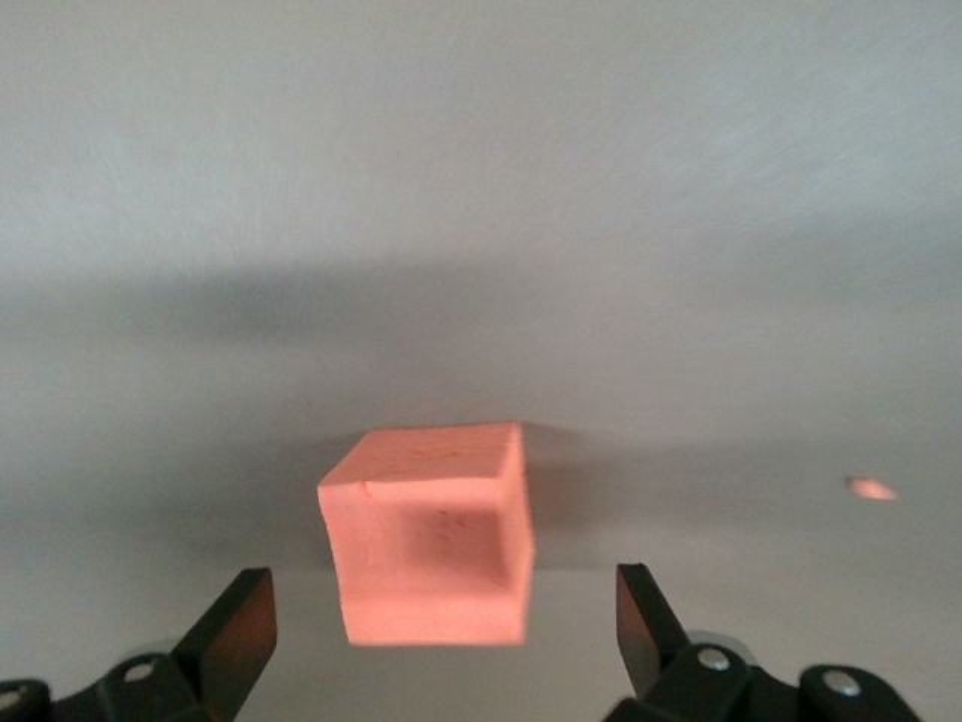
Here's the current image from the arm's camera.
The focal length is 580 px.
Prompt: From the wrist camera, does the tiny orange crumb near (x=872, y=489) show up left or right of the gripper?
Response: right

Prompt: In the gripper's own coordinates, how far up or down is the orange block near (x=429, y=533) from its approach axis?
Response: up 0.007 m

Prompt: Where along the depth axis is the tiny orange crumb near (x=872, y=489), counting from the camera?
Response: 0.221 m

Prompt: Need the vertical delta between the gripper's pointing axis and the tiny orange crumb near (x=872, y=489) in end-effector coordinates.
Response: up 0.005 m

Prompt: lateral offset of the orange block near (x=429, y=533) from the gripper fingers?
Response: left 0.006 m

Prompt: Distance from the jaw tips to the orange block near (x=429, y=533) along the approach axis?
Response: 0.013 m

